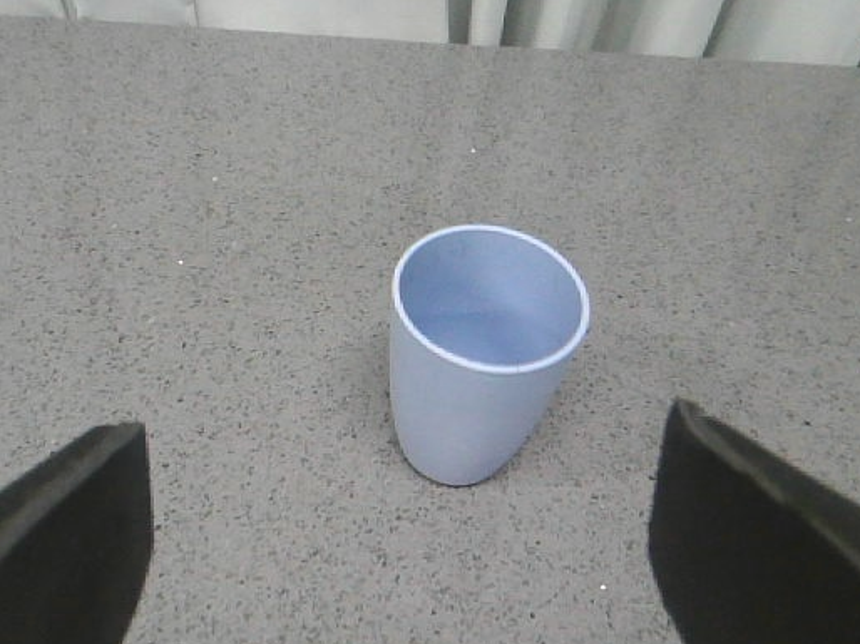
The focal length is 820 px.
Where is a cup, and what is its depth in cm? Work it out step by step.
Pixel: (491, 306)
Edges: (490, 226), (490, 474)
Size in pixels = 474 - 226 = 248 px
True size ≈ 11.0 cm
Depth = focal length * true size / size in pixels = 820 * 11.0 / 248 = 36.4 cm
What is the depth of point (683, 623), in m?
0.098
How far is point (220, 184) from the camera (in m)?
0.506
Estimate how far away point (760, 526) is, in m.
0.085
